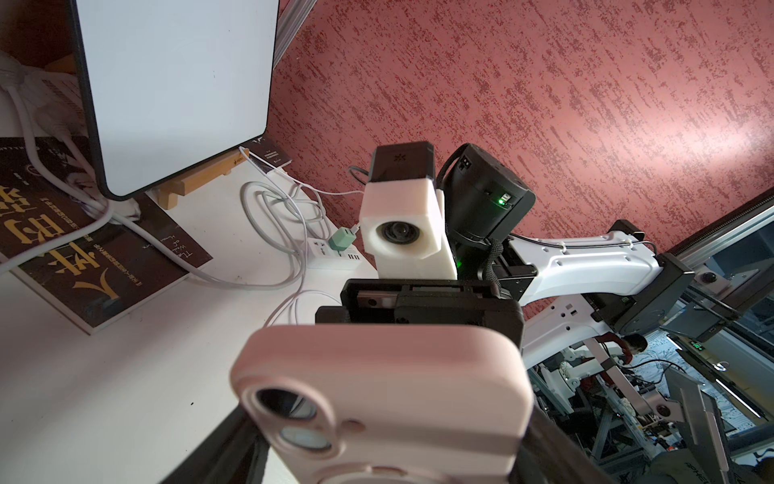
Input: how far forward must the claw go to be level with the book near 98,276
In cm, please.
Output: Roughly 15.9 centimetres.
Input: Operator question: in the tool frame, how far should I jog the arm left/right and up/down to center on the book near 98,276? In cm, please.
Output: 27.9 centimetres to the left and 6.1 centimetres down.
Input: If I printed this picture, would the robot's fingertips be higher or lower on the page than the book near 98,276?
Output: Lower.
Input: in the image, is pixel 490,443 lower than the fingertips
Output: Yes.
